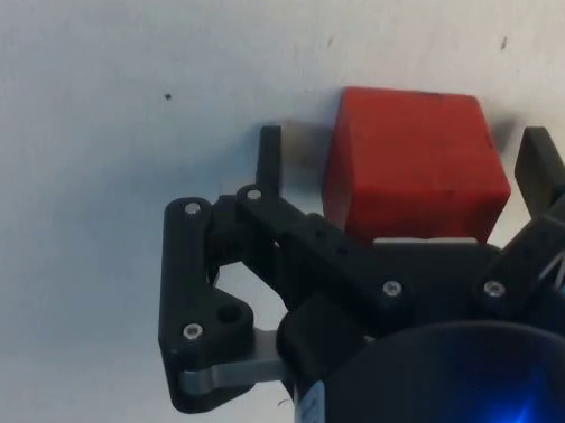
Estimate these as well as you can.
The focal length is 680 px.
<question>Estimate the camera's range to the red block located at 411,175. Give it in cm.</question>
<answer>That's 20.7 cm.</answer>
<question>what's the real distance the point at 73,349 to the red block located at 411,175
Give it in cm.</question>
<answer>I'd say 21.8 cm.</answer>
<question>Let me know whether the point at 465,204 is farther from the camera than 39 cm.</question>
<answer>no</answer>
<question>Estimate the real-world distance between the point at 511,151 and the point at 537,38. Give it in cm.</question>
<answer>roughly 4.9 cm</answer>
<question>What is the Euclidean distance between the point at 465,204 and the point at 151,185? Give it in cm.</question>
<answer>Straight line: 12.3 cm.</answer>
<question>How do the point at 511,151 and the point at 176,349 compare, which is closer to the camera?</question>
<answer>The nearer one is the point at 176,349.</answer>
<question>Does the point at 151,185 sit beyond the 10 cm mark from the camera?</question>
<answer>yes</answer>
